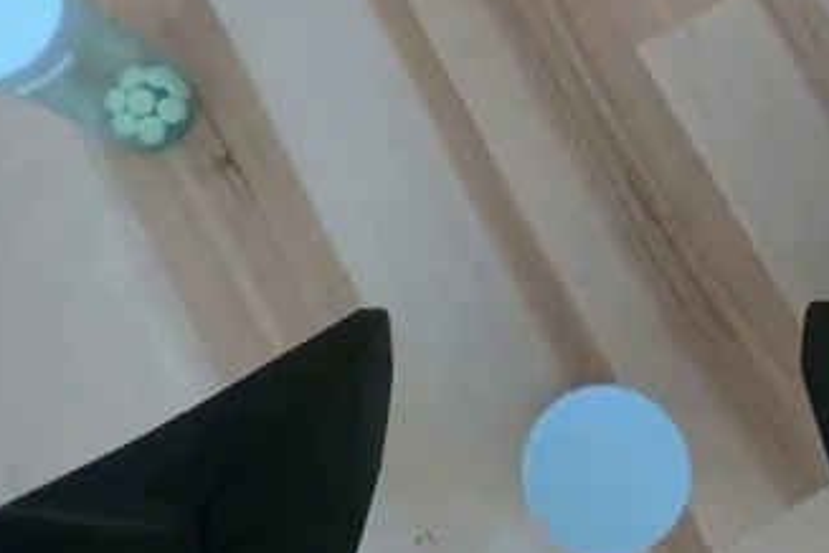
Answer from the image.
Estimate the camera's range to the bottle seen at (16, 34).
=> 14.3 centimetres.
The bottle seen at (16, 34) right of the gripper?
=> No.
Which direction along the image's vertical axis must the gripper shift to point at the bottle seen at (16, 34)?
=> Up.
